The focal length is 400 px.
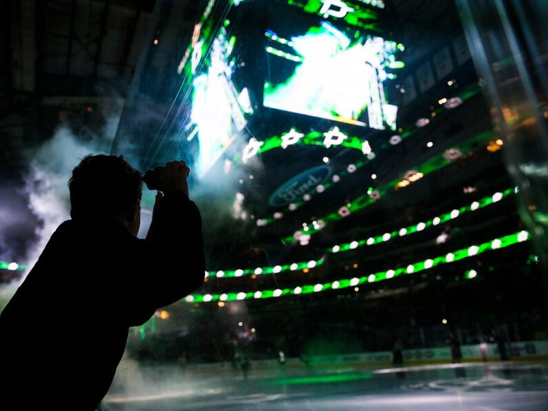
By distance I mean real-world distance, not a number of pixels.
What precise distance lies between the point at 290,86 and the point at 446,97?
1174 centimetres

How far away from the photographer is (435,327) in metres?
14.7

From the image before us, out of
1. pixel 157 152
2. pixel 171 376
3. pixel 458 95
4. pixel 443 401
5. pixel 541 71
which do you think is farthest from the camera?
pixel 458 95

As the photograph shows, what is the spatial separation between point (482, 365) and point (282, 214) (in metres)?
9.10

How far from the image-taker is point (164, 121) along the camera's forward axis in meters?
2.86

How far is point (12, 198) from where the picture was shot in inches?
180

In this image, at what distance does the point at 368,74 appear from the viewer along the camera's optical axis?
13.9 feet

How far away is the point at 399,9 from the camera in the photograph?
597cm

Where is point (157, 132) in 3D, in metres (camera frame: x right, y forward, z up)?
(-0.90, 3.09, 0.56)

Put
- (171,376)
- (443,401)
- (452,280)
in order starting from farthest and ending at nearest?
(452,280)
(443,401)
(171,376)

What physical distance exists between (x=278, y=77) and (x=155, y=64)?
3.81 ft

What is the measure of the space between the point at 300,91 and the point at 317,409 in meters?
4.30

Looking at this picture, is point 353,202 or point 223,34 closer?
point 223,34

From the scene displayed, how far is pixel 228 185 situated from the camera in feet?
9.79

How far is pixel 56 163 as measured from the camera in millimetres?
4609

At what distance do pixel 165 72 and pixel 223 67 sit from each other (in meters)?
0.97

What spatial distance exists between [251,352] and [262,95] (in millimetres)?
14596

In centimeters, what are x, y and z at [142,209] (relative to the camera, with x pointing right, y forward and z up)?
(-93, 282, -3)

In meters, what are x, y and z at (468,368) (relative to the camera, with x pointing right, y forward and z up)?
(5.40, 11.19, -4.53)

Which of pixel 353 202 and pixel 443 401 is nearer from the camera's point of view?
pixel 443 401

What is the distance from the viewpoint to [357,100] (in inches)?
164

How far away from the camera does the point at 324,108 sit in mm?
4147
